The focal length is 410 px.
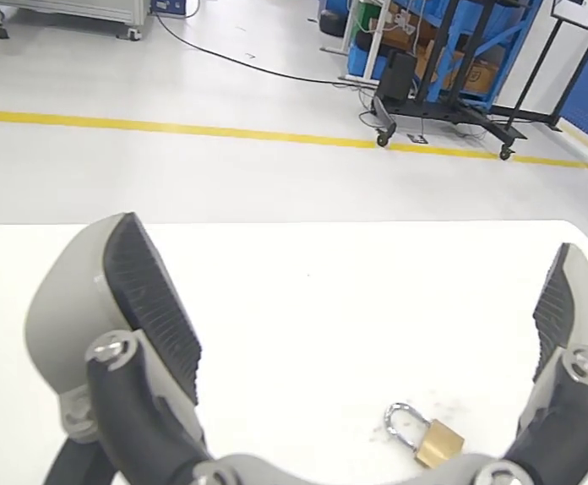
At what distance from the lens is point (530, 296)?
0.535m

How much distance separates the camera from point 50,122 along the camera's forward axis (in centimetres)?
189.4

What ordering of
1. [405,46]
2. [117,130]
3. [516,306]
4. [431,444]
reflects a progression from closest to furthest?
[431,444] → [516,306] → [117,130] → [405,46]

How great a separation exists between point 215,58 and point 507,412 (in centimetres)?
295.4

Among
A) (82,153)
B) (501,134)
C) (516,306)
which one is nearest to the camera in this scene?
(516,306)

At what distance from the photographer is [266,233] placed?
1.757 ft

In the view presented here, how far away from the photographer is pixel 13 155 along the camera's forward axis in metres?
1.697

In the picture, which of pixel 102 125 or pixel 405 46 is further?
pixel 405 46

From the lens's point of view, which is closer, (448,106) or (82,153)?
(82,153)

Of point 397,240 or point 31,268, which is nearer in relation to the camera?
point 31,268

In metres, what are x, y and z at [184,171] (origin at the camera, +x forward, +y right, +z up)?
(1.827, -0.465, 0.305)

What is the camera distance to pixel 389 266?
0.528 meters

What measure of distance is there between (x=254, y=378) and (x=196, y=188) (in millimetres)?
1464

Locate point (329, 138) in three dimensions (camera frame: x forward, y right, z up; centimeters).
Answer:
(231.7, 20.5, 59.7)

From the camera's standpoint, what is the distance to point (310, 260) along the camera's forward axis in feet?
1.680

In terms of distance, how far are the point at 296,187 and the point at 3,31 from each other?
1.932 metres

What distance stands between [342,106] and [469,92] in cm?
117.3

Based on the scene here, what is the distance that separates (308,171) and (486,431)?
1724 millimetres

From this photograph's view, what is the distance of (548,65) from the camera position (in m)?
3.054

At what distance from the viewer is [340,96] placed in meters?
2.845

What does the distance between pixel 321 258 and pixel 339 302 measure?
0.074 meters

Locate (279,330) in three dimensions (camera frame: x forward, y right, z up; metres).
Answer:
(0.426, -0.014, -0.090)

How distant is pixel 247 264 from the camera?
490 millimetres
